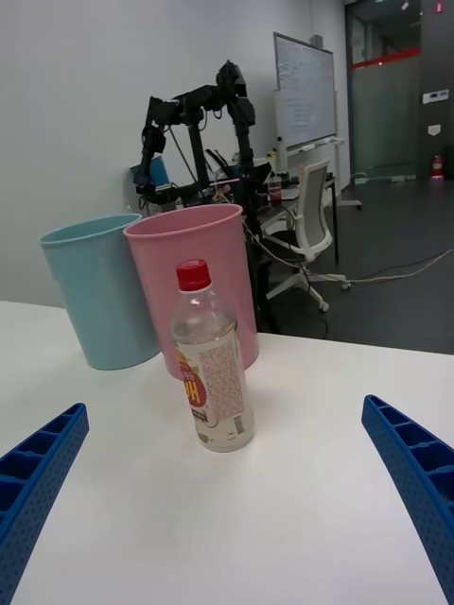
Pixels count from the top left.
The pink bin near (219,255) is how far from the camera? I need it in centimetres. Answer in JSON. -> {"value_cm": 45.8}
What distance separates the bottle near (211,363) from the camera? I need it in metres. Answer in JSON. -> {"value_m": 0.361}
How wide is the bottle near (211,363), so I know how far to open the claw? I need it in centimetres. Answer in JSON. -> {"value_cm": 6.4}
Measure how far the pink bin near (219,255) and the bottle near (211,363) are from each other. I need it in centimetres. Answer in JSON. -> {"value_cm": 15.2}
